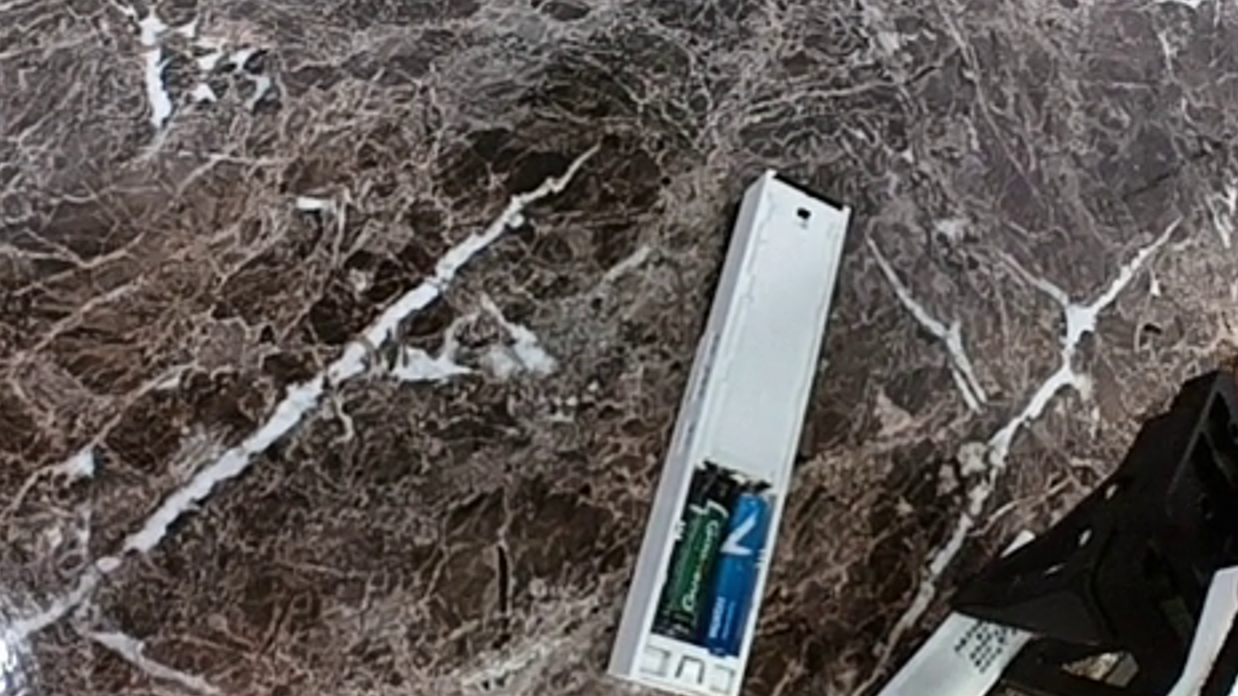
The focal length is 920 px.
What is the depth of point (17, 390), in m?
0.180
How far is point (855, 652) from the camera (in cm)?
25.4
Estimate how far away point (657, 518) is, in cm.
23.4
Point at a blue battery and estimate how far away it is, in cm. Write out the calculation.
Position in the image: (745, 542)
Edges: (718, 655), (755, 491)
Apparent span = √((755 − 718)² + (655 − 491)²) = 168 px
Actual span ≈ 4.4 cm
Distance from the camera = focal length × actual span ÷ apparent span = 920 × 4.4 ÷ 168 = 24.1 cm
